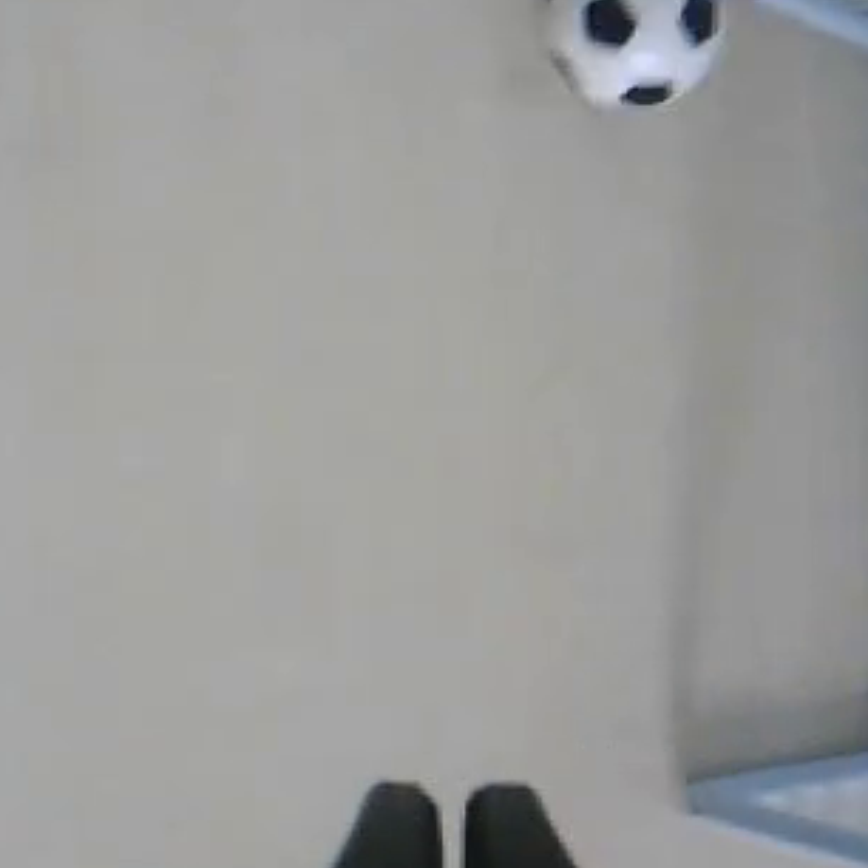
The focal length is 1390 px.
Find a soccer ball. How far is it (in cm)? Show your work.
Location: (631, 1)
Opposite edges: (548, 15), (721, 15)
Apparent size = 721 - 548 = 173 px
Actual size: about 3.8 cm
Distance = focal length * actual size / apparent size = 1390 * 3.8 / 173 = 30.5 cm
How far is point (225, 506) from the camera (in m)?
0.25
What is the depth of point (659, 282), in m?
0.32
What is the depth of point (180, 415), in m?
0.24
